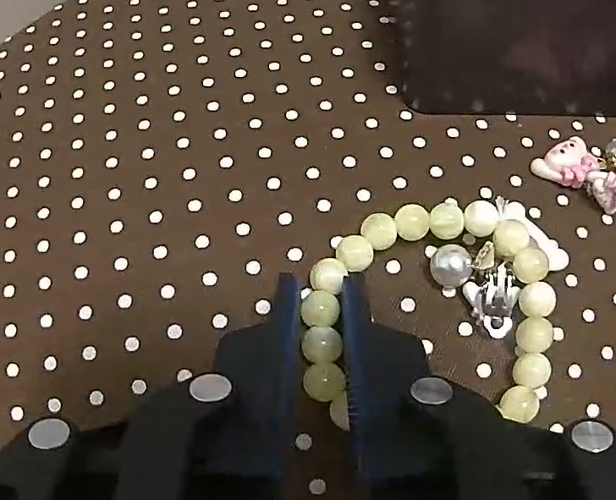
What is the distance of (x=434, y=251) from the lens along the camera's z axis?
14.2 centimetres

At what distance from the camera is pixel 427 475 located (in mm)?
73

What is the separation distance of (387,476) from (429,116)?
0.402 feet

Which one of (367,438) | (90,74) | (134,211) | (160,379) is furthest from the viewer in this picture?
(90,74)

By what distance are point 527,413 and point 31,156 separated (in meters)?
0.166

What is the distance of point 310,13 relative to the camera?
0.188m

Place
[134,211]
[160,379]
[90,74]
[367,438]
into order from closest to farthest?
[367,438] → [160,379] → [134,211] → [90,74]

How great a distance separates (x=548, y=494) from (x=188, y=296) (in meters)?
0.098

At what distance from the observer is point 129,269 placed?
139 mm

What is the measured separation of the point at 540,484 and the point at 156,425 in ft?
0.194

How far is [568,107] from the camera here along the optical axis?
0.159 m

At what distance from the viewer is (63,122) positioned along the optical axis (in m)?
0.163

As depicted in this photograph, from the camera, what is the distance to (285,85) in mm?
170

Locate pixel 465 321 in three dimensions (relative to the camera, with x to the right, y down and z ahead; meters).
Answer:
(0.041, 0.020, 0.133)

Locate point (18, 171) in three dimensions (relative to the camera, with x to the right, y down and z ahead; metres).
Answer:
(-0.096, -0.022, 0.153)

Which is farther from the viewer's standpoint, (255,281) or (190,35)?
(190,35)

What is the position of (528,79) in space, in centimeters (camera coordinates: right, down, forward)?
(7.0, -5.2, 14.8)

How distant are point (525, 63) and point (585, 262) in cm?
6.3

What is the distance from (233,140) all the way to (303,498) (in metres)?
0.106

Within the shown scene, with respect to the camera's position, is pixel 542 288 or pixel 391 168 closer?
pixel 542 288

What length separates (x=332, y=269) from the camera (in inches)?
5.18

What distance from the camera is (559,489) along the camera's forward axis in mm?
67

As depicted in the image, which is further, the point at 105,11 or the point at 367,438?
the point at 105,11
